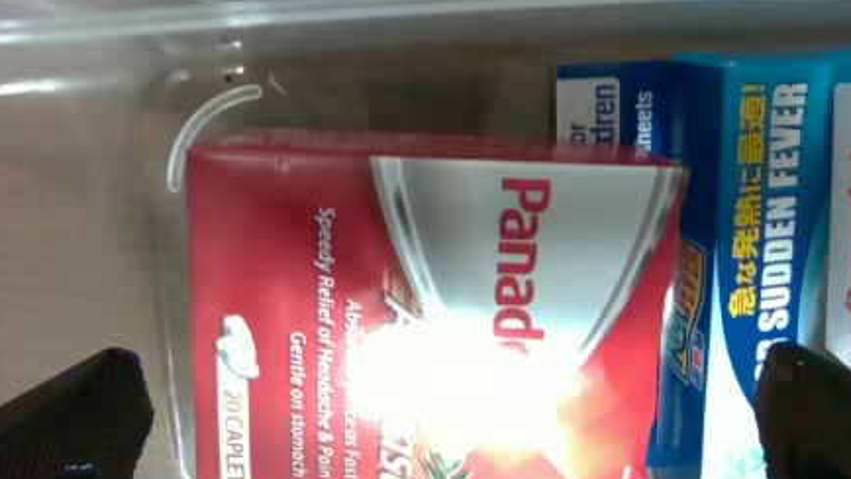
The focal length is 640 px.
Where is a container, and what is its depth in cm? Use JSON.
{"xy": [50, 34], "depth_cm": 14.1}
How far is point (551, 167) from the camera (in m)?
0.11
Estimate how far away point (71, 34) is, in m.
0.14
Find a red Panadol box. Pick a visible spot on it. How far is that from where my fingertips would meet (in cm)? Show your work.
Where the fingertips would meet: pixel (429, 380), depth ≈ 9.5 cm
Red Panadol box: pixel (434, 269), depth ≈ 11.1 cm
Forward = object depth - fingertip depth = 11.1 - 9.5 = 1.6 cm
Right of the fingertips ≈ 0.1 cm
Down from the fingertips ≈ -1.4 cm
Straight-line distance = √(forward² + right² + down²) = √(1.6² + 0.1² + (-1.4)²) = 2.1 cm
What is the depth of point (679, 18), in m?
0.14
